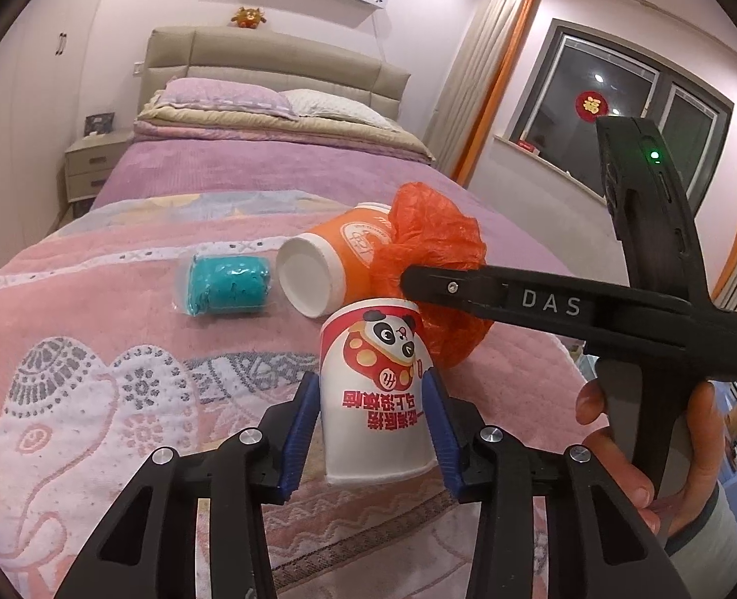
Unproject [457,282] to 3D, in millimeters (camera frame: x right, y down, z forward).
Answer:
(37, -7, 123)

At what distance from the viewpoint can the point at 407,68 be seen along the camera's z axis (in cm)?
200.1

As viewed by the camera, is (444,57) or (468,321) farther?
(444,57)

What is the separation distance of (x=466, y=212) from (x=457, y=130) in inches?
56.14

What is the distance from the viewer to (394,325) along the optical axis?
115mm

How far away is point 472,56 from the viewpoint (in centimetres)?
182.2

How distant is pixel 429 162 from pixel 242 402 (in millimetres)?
1983

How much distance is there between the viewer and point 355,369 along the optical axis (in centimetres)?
10.5

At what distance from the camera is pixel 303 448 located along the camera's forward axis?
0.08 meters

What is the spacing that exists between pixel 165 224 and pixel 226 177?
2.255 ft

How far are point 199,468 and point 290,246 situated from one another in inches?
5.46

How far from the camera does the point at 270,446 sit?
0.243 ft

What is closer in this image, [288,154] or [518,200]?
[288,154]

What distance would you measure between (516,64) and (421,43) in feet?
2.68

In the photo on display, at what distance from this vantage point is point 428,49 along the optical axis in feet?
6.30

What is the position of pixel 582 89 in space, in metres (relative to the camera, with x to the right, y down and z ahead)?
(1.542, -1.537, 1.385)

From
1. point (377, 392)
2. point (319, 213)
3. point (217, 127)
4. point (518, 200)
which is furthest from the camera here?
point (518, 200)

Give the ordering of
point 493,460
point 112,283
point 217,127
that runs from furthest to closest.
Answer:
point 217,127
point 112,283
point 493,460

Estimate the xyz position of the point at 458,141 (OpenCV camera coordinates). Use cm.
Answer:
(72.6, -128.9, 215.1)

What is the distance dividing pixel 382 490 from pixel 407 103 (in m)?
2.79

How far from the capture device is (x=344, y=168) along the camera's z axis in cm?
115.0

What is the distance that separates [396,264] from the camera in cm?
15.0

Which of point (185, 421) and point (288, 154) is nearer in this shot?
point (185, 421)
